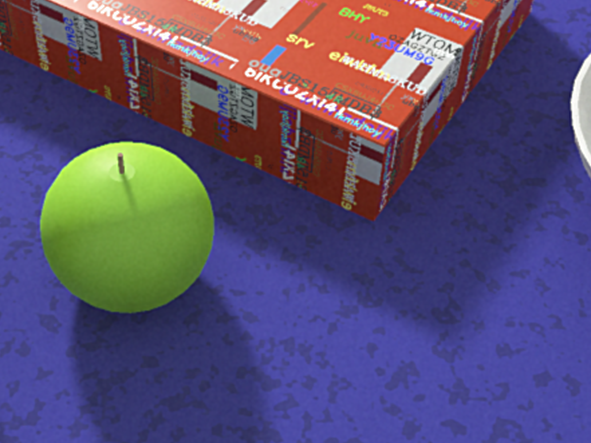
Now find how far the box seen at (249, 26) is from pixel (231, 98).
A) 2.8 cm
B) 6.8 cm
C) 1.8 cm
D) 4.4 cm
D
Now find how far pixel (300, 181) is from pixel (278, 131).
A) 5.8 cm
B) 3.0 cm
C) 1.6 cm
B
Now find how far pixel (505, 252) is from pixel (38, 184).
A) 23.4 cm
B) 10.5 cm
C) 15.7 cm
A
Now find how far pixel (94, 64) is from pixel (172, 189).
A) 63.3 cm
B) 14.6 cm
C) 30.4 cm
B
What's the range from the camera to the box seen at (249, 26)?
A) 54.4 cm
B) 80.3 cm
C) 36.8 cm
D) 118.7 cm
A
For pixel (172, 189) and pixel (38, 184), whose distance to the camera is larger?
A) pixel (172, 189)
B) pixel (38, 184)
B
Would pixel (278, 131) be more than 30 cm from the camera in this shot?
A) No
B) Yes
B
